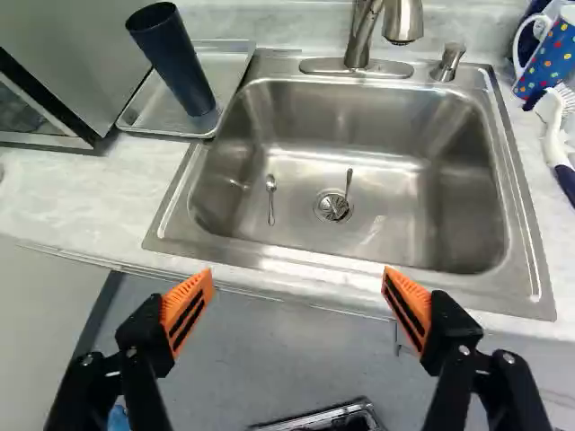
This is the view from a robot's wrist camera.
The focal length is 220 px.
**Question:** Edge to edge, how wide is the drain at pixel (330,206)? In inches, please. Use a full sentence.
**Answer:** Side to side, the width of the drain at pixel (330,206) is about 4.3 inches.

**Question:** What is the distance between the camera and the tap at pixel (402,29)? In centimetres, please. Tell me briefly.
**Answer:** The depth of the tap at pixel (402,29) is 25.6 centimetres.

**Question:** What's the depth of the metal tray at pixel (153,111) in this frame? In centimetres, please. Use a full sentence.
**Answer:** The range from the camera to the metal tray at pixel (153,111) is 49.9 centimetres.

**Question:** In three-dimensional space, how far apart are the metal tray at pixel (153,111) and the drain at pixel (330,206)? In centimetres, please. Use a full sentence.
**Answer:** distance from the metal tray at pixel (153,111) to the drain at pixel (330,206) is roughly 49.7 centimetres

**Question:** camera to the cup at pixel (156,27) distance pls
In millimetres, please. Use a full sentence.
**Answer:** In this image, the depth of the cup at pixel (156,27) is roughly 319 millimetres.

